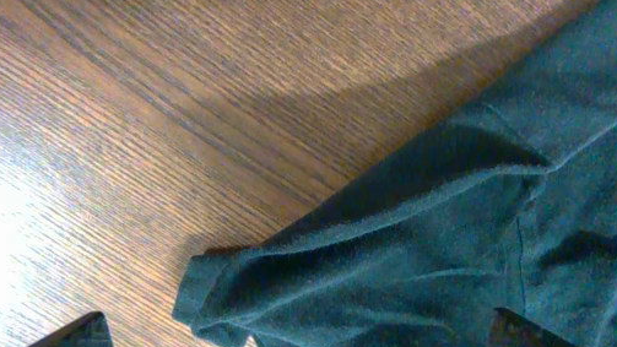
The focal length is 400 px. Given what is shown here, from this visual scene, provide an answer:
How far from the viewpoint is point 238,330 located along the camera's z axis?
0.575 ft

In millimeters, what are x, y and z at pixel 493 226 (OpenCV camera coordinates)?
(84, 24, 180)

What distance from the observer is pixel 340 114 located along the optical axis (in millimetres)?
174

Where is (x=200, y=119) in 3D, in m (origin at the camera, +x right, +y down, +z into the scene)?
(-0.046, -0.023, 0.170)

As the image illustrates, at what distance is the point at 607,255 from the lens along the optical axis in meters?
0.184

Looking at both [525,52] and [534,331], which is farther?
[525,52]

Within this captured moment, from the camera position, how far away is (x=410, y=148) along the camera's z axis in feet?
0.571

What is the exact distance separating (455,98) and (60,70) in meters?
0.168

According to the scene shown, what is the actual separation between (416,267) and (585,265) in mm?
80

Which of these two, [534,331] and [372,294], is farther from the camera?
[372,294]

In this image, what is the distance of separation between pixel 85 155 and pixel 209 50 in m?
0.069

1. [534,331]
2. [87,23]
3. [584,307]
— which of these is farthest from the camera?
[584,307]

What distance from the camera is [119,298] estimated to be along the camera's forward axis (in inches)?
6.84

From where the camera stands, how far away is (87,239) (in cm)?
17.1

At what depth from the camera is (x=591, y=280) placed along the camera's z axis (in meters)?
0.184

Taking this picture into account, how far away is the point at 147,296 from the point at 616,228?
21.7cm

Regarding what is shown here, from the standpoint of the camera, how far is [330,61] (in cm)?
17.2
